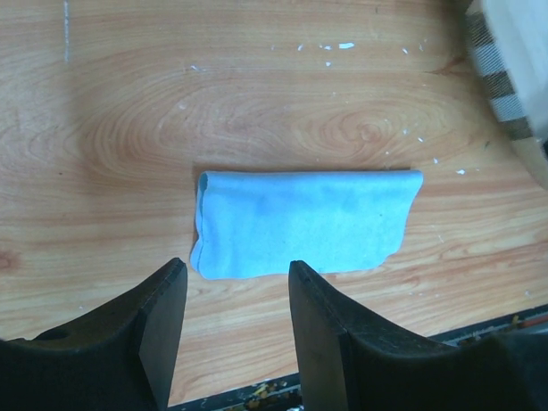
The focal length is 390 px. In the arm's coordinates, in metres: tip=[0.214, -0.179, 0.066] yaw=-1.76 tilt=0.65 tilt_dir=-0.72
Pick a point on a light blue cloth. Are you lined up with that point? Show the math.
Light blue cloth: at (323, 218)
Spot straight below the gripper: (199, 220)
Offset right in the picture: about 0.076 m
Offset up in the picture: about -0.007 m
Picture right, in the arm's axes = (cos(yaw), sin(yaw)) = (cos(-1.76), sin(-1.76)) = (-0.188, -0.982)
Picture up, in the arm's axes = (-sin(yaw), cos(yaw)) = (0.982, -0.188)
Move = offset right * picture right + offset up * picture up = 0.076 * (-0.188, -0.982) + (-0.007) * (0.982, -0.188) = (-0.021, -0.073) m
Goal = tip + move = (0.214, -0.179) + (-0.021, -0.073) = (0.193, -0.252) m
Distance to move = sqrt((-0.021)^2 + (-0.073)^2) = 0.076 m
Lined up (within 0.02 m)? 0.076 >= 0.02, so no
